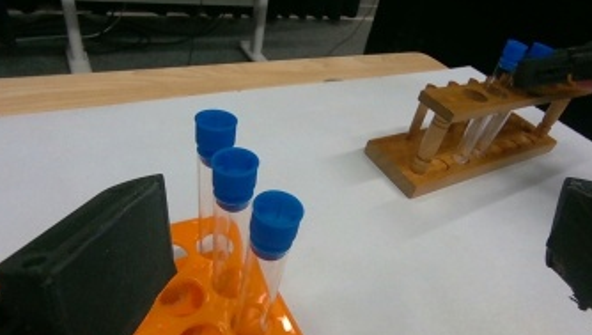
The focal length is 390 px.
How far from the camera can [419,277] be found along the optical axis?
25.8 cm

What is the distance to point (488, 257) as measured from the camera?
28.3 cm

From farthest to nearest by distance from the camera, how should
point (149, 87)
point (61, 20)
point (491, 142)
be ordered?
point (61, 20) > point (149, 87) > point (491, 142)

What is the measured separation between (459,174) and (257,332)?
0.258 meters

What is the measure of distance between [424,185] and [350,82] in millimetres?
199

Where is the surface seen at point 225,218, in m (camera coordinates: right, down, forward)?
(-0.026, 0.019, 0.145)

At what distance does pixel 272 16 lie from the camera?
2.392 metres

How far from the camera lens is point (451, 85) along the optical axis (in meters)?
0.335

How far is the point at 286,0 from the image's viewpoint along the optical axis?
2358mm

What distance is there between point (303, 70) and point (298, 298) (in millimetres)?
361

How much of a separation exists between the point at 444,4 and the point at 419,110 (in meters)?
1.038

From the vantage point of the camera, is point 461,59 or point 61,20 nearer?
point 461,59

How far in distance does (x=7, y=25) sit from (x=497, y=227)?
161.7 cm

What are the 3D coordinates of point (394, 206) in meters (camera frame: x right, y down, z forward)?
(0.081, 0.032, 0.309)

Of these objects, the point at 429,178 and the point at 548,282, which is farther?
the point at 429,178

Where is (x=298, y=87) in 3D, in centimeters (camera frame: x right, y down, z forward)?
(0.4, -9.0, 43.7)

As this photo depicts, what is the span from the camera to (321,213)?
29.0 centimetres

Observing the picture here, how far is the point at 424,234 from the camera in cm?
29.0

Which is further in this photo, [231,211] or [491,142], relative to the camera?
[491,142]

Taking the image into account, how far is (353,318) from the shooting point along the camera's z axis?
0.225m

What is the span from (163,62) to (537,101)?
1.659 metres

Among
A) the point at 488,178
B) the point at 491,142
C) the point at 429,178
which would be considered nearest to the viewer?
the point at 429,178

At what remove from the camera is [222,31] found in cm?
212.8
